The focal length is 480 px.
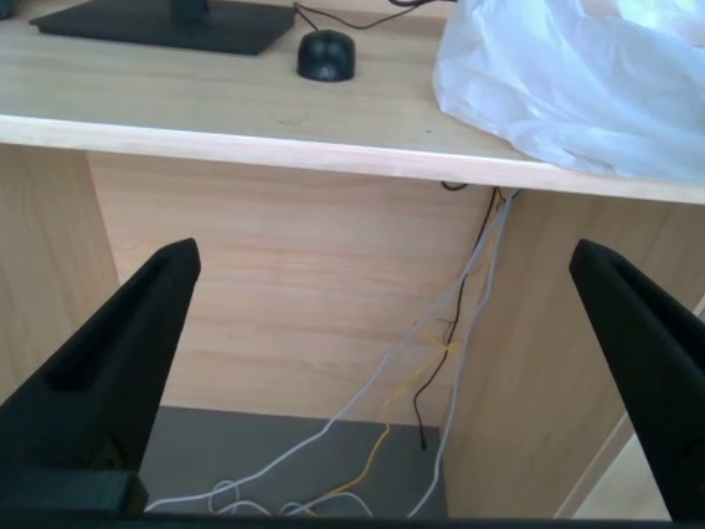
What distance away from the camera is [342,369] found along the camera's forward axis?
1.022 m

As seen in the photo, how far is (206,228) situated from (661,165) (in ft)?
2.324

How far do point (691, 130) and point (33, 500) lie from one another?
291 mm

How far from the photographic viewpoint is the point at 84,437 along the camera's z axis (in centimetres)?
7.3

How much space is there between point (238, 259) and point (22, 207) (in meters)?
0.332

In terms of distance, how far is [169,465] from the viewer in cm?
101.1

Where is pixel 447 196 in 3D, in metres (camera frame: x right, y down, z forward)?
(0.151, -0.109, 0.779)

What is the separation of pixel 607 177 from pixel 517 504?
21.45 inches

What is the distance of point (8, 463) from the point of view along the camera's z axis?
0.216ft

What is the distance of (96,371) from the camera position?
0.280 feet

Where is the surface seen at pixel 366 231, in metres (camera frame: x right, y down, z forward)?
(0.022, -0.055, 0.819)

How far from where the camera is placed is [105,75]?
380 mm

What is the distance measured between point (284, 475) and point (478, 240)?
0.630m

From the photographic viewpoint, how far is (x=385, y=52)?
47.6cm

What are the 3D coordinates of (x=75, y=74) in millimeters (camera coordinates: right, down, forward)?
(-217, -149, 378)

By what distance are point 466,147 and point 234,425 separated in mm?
944

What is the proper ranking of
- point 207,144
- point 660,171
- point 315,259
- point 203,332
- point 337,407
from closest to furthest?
point 660,171 → point 207,144 → point 315,259 → point 203,332 → point 337,407

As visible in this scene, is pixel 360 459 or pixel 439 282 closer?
pixel 439 282

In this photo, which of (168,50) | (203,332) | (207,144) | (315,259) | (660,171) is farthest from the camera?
(203,332)

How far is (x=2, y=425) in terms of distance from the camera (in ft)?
0.235

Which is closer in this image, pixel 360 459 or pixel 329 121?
pixel 329 121

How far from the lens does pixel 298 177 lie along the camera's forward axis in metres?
0.772
